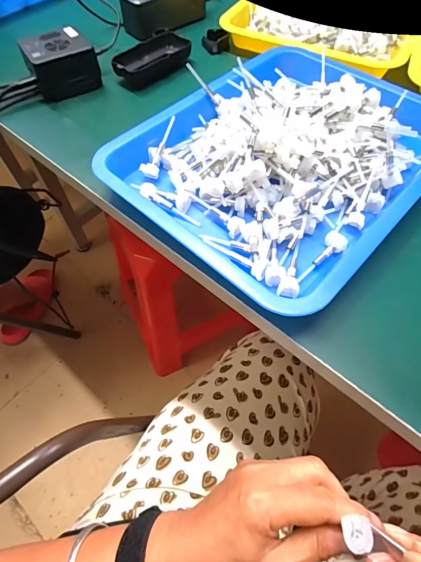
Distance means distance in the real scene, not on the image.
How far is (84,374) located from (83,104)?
0.790m

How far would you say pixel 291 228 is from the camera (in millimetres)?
301

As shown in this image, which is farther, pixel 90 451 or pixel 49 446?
pixel 90 451

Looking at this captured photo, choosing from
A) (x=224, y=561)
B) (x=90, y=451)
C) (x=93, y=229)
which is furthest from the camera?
(x=93, y=229)

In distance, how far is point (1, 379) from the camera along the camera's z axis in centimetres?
102.8

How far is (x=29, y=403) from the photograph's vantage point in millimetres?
985

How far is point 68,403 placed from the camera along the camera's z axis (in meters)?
0.979

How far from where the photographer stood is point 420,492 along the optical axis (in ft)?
1.529

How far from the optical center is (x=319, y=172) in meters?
0.322

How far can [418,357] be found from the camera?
26.9 cm

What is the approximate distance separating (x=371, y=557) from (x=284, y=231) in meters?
0.228

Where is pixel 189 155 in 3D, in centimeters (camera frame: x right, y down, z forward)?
(-2.2, -12.9, 35.8)

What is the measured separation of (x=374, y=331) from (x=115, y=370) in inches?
35.04

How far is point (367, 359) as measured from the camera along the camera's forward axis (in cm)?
27.2

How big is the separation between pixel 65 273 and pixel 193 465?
37.84 inches

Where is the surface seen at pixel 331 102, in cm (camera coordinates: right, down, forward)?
(11.8, -17.4, 33.8)

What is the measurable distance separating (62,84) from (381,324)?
0.455 metres

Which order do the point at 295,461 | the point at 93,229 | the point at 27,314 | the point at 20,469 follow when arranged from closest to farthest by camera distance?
1. the point at 295,461
2. the point at 20,469
3. the point at 27,314
4. the point at 93,229

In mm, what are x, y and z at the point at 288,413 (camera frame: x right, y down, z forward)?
(108, 182, 476)

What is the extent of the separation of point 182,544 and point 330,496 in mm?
101

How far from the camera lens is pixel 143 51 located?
1.557 ft

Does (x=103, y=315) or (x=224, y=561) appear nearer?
(x=224, y=561)

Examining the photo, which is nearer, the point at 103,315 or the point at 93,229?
the point at 103,315
